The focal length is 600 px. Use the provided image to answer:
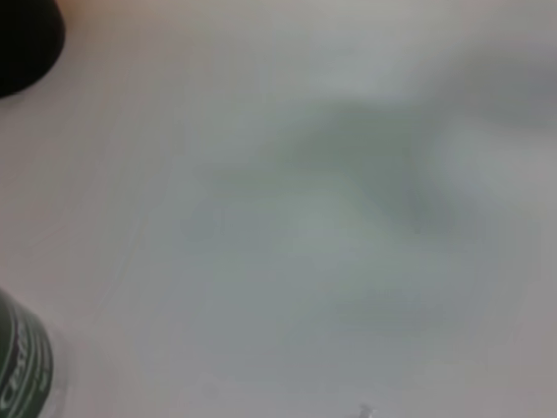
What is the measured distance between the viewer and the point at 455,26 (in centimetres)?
33.1

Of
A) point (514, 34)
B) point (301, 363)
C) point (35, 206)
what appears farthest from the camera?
point (514, 34)

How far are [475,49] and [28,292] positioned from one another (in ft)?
0.829

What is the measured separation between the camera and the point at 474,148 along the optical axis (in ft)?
0.958

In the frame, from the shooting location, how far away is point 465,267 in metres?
0.262

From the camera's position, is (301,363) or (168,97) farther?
(168,97)

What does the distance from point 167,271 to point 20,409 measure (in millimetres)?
82

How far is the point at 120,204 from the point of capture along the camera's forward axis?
0.274 metres

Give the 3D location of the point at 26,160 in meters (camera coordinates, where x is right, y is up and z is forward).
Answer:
(-0.120, 0.023, 0.285)

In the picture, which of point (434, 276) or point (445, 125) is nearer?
point (434, 276)

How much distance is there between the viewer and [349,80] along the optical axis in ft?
1.023

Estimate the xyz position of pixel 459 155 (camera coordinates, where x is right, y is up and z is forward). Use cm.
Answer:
(8.7, 2.6, 29.0)

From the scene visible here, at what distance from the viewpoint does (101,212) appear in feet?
0.892

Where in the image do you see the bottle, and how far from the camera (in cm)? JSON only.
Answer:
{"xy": [1, 372], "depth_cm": 17.8}

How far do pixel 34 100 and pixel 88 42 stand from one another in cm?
4.5

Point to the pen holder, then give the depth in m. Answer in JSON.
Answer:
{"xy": [1, 35], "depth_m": 0.271}

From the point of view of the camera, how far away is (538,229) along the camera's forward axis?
10.70 inches

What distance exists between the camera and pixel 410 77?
31.3 cm

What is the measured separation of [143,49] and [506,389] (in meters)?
0.238
